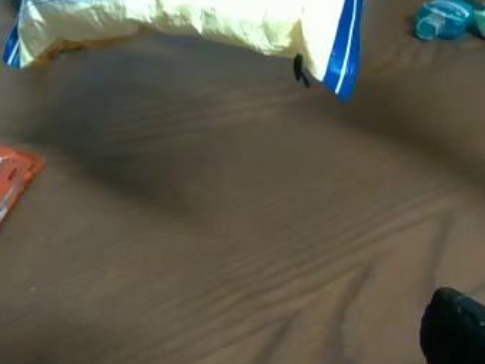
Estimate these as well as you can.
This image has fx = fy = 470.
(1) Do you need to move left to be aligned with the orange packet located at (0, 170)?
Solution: yes
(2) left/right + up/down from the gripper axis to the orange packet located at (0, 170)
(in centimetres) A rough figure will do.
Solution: Go 15 cm left and 10 cm down.
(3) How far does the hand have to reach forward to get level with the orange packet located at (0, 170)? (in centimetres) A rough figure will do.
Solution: Looks like 24 cm.
